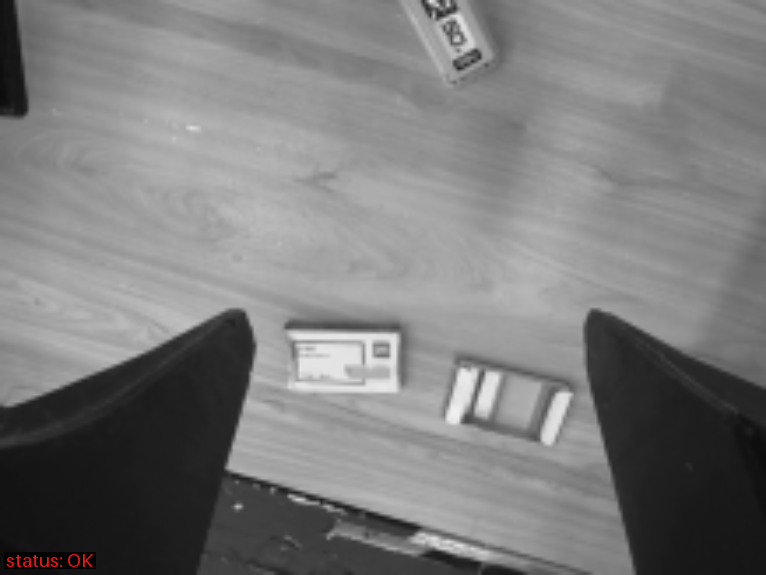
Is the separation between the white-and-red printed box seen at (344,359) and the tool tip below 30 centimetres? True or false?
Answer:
true
